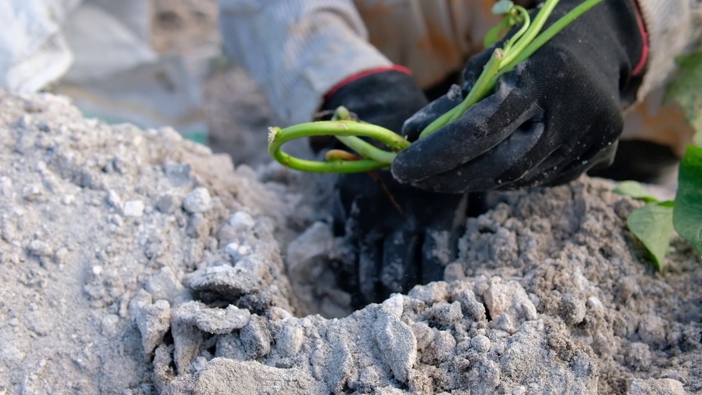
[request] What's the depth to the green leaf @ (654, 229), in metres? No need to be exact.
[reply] ~0.69 meters
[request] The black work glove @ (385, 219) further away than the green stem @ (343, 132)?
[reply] Yes
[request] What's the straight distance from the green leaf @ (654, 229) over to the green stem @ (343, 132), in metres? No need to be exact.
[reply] ~0.26 meters
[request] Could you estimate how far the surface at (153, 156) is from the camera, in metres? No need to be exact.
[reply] ~0.77 meters
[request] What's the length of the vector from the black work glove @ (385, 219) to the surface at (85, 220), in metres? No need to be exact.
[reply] ~0.25 meters
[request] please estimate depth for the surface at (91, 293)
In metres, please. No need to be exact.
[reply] ~0.65 meters
